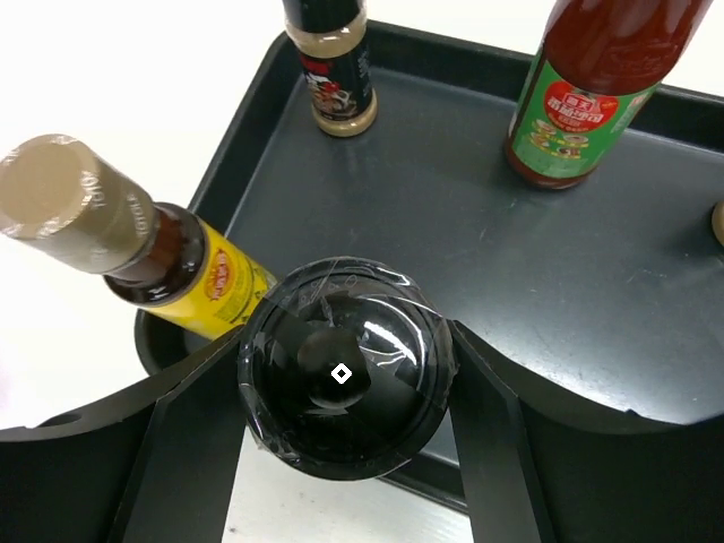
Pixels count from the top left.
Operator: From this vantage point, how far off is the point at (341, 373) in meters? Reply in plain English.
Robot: Roughly 0.108 meters.
